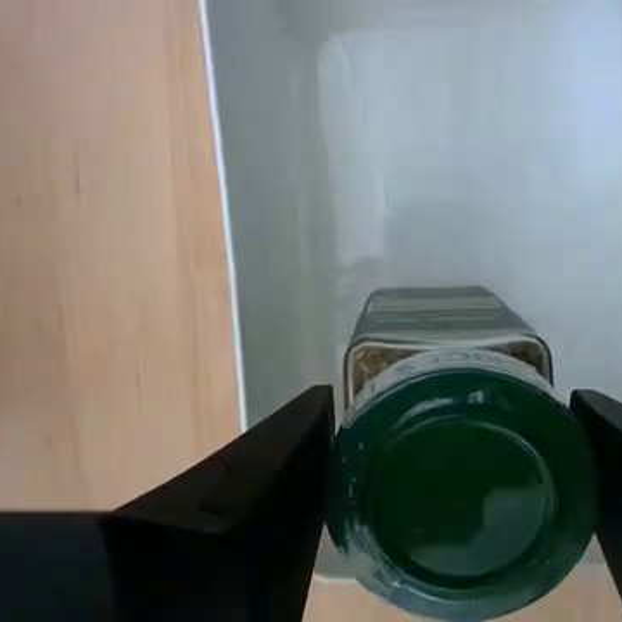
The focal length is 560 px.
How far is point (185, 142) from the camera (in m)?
0.208
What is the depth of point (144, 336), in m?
0.218
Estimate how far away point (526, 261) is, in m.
0.213
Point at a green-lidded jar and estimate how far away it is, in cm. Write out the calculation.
Location: (462, 512)
Opposite edges: (331, 477), (595, 490)
Apparent size = √((595 − 331)² + (490 − 477)²) = 264 px
True size ≈ 4.0 cm
Depth = focal length × true size / apparent size = 560 × 4.0 / 264 = 8.5 cm
